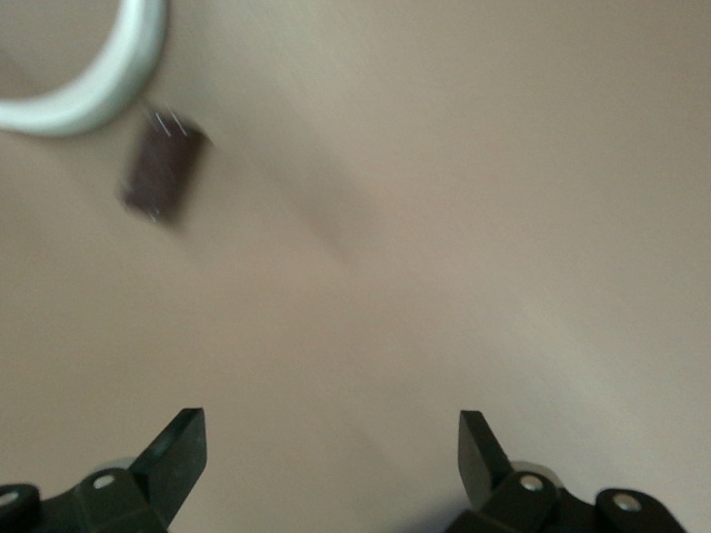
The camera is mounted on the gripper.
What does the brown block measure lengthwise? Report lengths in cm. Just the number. 6.5
